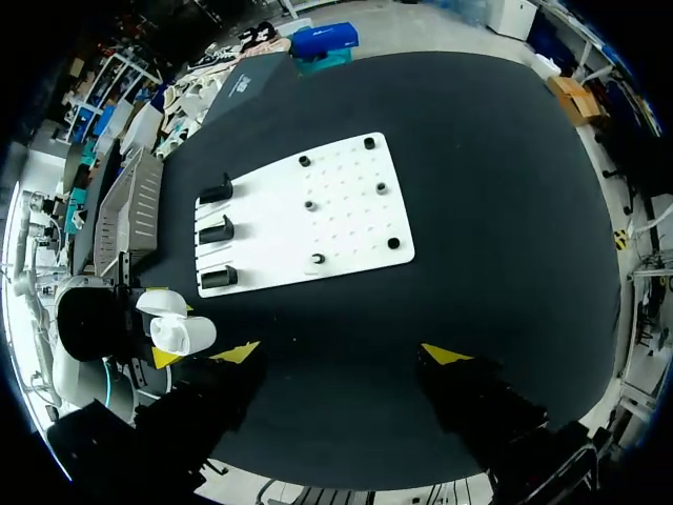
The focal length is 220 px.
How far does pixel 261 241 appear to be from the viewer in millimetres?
259

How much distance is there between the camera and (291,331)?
252mm

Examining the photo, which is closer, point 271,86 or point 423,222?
point 423,222

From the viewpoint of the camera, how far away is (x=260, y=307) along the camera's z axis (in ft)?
0.87

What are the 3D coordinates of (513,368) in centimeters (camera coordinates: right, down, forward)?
(21.0, 12.7, 18.6)

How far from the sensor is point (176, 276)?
31.1cm

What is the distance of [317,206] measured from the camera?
24.4cm

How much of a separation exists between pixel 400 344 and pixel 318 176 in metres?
0.21

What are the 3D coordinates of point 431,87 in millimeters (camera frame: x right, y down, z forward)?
(131, -256, 225)

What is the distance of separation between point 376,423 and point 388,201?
0.27 metres

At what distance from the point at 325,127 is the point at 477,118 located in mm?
212

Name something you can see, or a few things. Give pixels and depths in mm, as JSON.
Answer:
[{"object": "white board", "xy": [347, 225], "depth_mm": 235}]

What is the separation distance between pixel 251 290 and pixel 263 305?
25 mm

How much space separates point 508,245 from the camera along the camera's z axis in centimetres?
19.9

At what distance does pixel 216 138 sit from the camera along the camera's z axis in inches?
12.27

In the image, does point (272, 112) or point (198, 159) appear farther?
point (198, 159)

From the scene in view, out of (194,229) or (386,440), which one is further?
(194,229)

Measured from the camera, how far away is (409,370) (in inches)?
8.60
